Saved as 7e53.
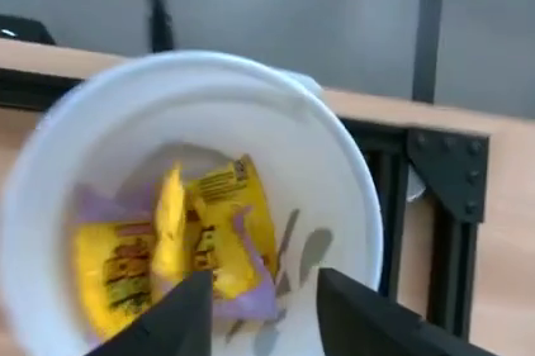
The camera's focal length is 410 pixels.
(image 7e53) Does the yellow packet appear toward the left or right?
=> Left.
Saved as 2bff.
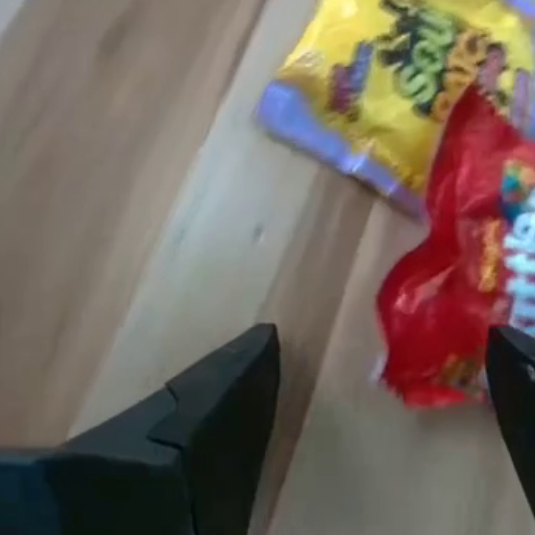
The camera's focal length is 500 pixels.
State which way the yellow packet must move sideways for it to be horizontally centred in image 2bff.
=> Left.
